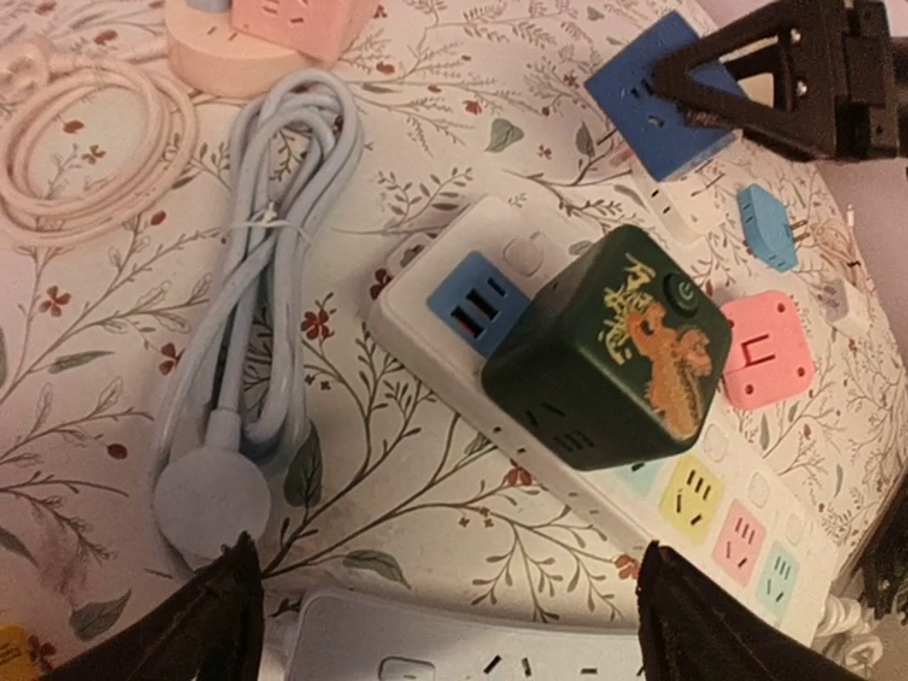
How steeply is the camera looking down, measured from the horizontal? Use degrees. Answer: Approx. 63 degrees
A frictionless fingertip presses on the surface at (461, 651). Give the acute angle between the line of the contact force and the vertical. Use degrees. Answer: Approx. 1 degree
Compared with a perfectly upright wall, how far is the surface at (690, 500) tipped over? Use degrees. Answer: Approx. 90 degrees
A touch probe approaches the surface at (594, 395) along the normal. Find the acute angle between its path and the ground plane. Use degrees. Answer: Approx. 3 degrees
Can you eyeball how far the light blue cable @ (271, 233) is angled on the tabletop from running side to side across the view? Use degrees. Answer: Approx. 89 degrees
